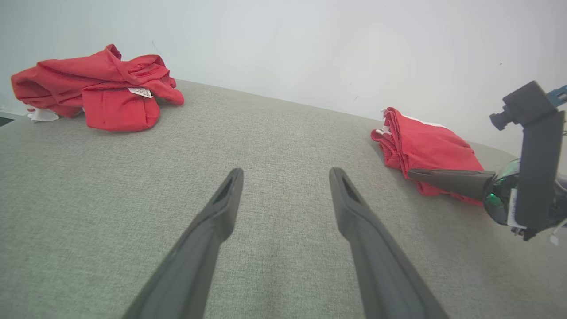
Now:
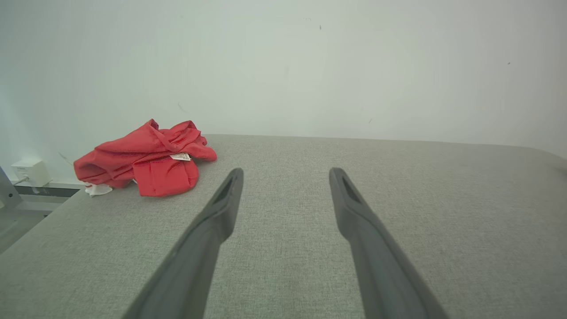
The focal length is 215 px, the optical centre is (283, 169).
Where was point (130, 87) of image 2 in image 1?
[98, 13]
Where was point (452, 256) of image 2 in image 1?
[406, 231]
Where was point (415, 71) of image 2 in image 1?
[409, 53]
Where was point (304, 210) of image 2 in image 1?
[268, 168]
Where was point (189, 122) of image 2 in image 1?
[157, 57]
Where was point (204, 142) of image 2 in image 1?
[173, 85]
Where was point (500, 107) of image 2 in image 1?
[481, 107]
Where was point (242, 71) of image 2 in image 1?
[229, 17]
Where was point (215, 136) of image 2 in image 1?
[187, 82]
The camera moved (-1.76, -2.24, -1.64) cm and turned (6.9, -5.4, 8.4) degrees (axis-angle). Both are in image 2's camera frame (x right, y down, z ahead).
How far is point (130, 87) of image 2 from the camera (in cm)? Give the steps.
In image 1: (98, 13)
Lens distortion: too large to triangulate
Estimated depth: about 61.7 cm
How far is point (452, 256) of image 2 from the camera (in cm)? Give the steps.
In image 1: (406, 231)
Lens distortion: too large to triangulate
Estimated depth: about 22.4 cm
